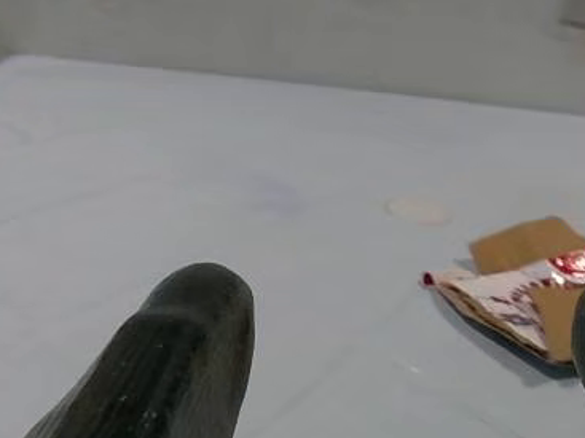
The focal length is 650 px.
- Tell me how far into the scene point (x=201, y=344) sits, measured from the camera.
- 7.6 centimeters
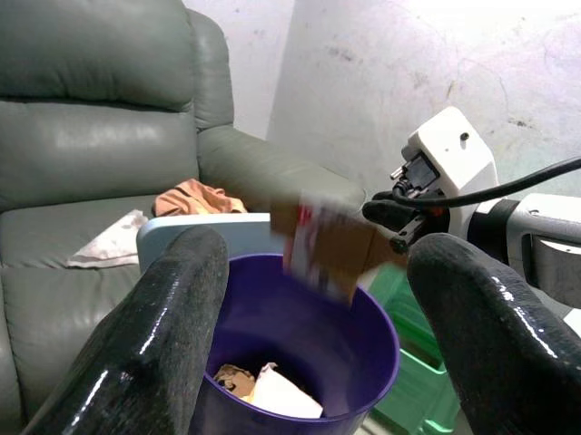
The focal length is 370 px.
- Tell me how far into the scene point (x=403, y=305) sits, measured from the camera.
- 89.9 centimeters
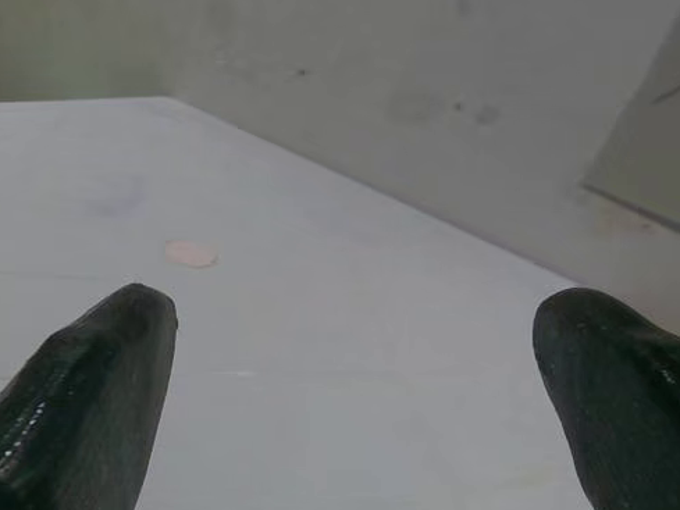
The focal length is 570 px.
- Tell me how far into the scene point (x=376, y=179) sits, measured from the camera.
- 90.6 centimeters
